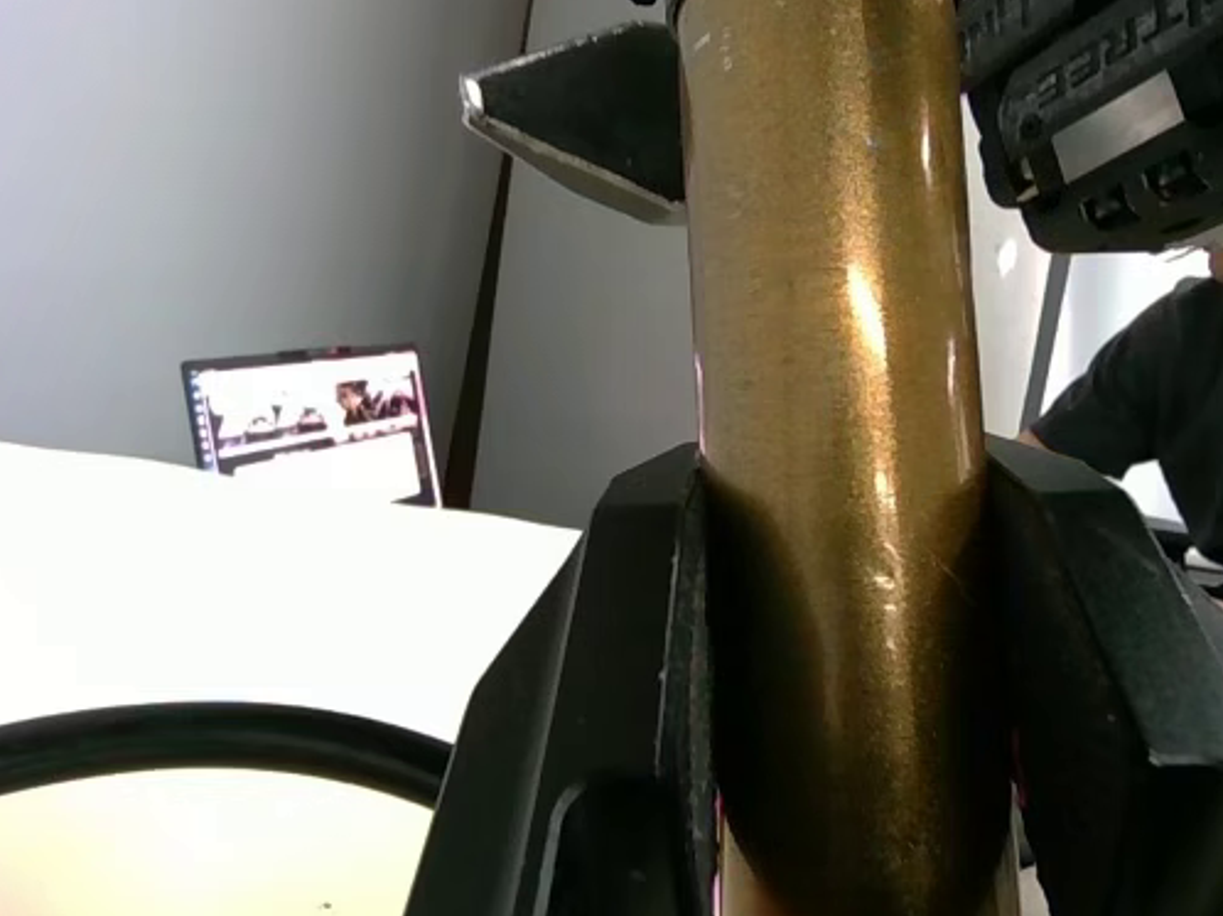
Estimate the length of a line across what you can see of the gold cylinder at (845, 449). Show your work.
Physical size: about 2.4 cm
Opposite edges: (702, 457), (982, 443)
Apparent size = sqrt((982 - 702)^2 + (457 - 443)^2) = 280 px
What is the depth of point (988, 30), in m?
0.146
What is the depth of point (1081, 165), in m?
0.134
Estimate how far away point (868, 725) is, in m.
0.075
